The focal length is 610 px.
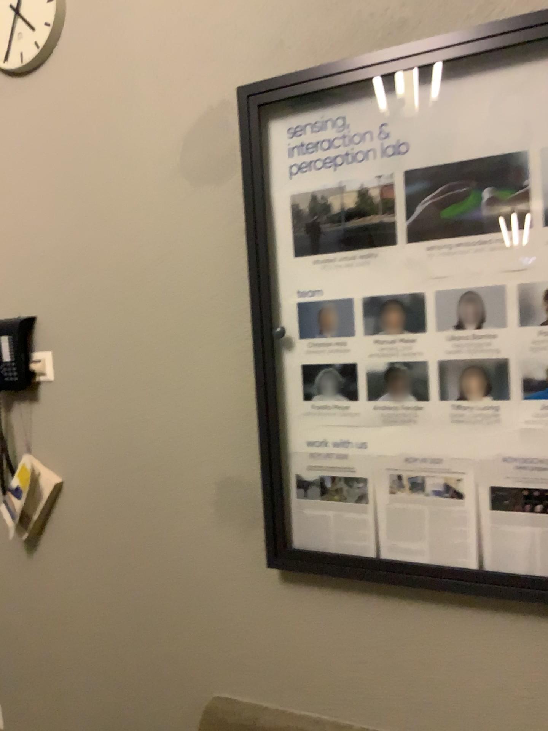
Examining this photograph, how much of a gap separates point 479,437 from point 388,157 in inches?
24.5

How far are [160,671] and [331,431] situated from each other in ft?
2.88

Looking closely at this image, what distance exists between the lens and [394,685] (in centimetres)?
140

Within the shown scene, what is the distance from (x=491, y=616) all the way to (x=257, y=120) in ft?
4.00

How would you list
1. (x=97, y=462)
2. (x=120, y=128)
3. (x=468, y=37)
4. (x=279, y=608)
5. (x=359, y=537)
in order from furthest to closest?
(x=97, y=462), (x=120, y=128), (x=279, y=608), (x=359, y=537), (x=468, y=37)

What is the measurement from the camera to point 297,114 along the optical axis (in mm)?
1397

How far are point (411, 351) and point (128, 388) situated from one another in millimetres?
785

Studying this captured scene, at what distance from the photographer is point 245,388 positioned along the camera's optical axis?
1513mm

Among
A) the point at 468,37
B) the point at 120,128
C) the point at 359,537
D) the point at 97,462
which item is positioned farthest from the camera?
the point at 97,462

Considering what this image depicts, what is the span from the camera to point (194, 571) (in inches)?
64.1

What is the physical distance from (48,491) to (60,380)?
34 cm

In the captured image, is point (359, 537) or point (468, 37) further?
point (359, 537)

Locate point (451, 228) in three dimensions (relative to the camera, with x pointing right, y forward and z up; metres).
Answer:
(0.37, 1.26, 0.27)

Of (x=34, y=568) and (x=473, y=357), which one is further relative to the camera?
(x=34, y=568)

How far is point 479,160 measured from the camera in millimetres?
1228

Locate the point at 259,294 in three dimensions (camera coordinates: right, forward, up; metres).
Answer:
(-0.03, 1.47, 0.15)

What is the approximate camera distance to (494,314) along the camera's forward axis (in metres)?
1.24

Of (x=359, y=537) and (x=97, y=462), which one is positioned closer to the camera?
(x=359, y=537)

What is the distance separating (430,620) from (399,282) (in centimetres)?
74

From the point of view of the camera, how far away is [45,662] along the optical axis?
6.22ft

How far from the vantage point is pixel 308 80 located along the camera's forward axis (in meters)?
1.33

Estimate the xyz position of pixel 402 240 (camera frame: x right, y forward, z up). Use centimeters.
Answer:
(28, 131, 25)

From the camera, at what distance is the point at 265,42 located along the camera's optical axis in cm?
143
